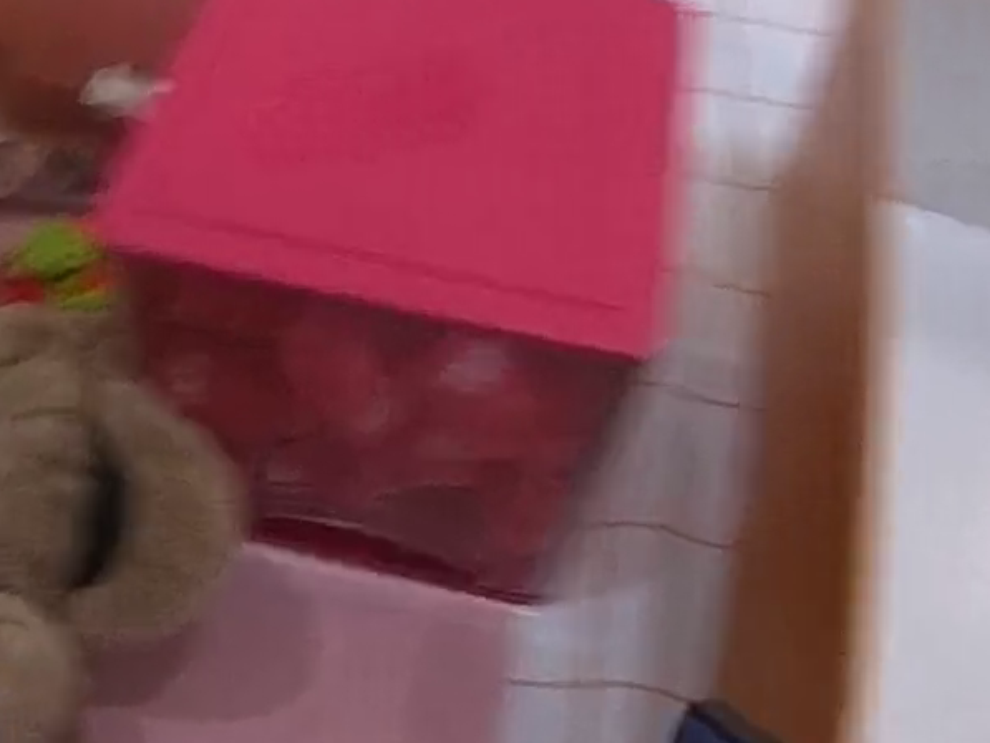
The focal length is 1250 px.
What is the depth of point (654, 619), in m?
0.328
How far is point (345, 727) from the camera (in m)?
0.312
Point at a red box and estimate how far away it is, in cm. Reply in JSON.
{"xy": [383, 219], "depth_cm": 25.2}
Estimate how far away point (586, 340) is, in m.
0.237
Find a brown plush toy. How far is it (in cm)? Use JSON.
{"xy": [52, 511], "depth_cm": 27.4}
